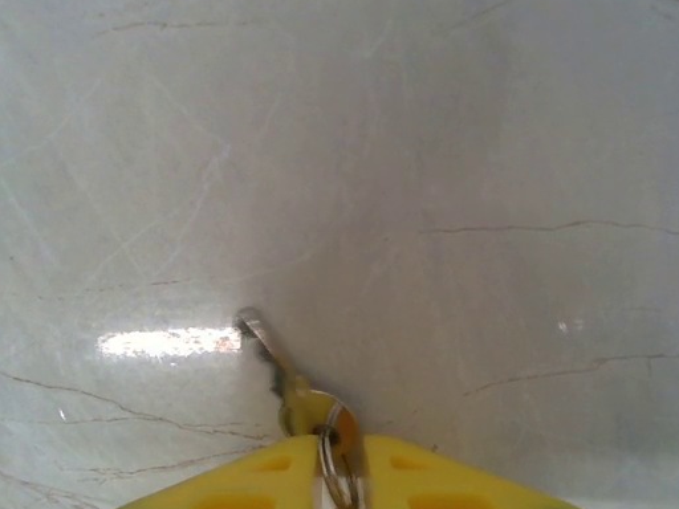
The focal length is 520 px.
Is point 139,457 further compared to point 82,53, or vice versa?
point 139,457

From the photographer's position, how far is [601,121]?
7.2 cm

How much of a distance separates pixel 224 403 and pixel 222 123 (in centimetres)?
4.9

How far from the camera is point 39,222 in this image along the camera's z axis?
3.33 inches

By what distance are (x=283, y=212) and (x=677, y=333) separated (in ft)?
0.209

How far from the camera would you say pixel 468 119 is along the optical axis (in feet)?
0.240

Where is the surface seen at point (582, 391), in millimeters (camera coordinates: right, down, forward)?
(40, 23, 85)

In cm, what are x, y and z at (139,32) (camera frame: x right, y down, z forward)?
(-2.8, -3.1, 7.4)

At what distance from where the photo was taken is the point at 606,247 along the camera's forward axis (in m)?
0.077

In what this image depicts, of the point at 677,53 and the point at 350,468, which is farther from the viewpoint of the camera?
the point at 350,468

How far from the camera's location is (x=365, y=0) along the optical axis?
0.229 ft

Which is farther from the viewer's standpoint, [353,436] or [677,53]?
[353,436]

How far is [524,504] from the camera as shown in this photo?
0.066 m

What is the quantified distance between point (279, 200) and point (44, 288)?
4.5 centimetres

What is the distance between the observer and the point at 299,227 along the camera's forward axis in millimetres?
81

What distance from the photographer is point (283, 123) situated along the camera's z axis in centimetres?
7.6

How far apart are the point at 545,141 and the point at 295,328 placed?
0.048 meters

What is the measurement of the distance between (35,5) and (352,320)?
66 mm

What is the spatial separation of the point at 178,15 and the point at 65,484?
0.092 m

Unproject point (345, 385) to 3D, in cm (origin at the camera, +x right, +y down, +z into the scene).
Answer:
(0.1, 2.2, 8.9)

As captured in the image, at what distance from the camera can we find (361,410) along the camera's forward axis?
0.090 m
